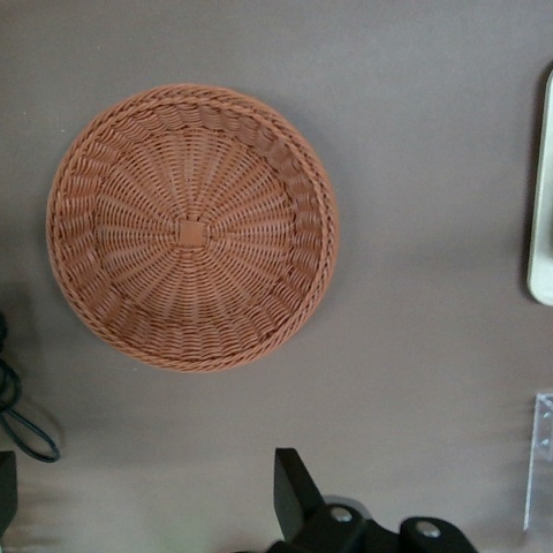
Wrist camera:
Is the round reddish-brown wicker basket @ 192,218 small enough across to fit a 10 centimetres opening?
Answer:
nope
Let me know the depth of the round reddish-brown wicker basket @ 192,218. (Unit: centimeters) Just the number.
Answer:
48.1
